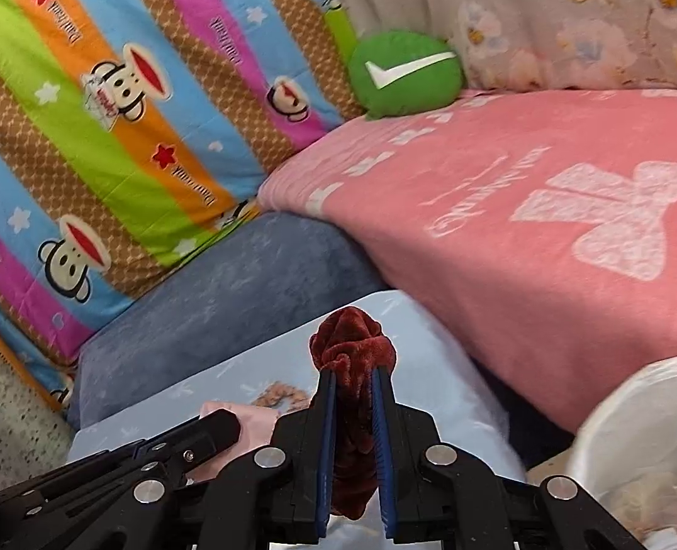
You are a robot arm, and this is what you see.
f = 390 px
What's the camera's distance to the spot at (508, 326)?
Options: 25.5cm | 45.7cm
45.7cm
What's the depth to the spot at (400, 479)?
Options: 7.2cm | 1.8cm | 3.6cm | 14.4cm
7.2cm
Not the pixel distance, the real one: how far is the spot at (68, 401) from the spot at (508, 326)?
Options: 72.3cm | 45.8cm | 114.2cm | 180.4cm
114.2cm
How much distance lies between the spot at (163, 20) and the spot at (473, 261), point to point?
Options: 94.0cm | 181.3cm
94.0cm
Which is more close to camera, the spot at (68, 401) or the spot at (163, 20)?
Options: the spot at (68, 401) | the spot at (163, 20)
the spot at (163, 20)
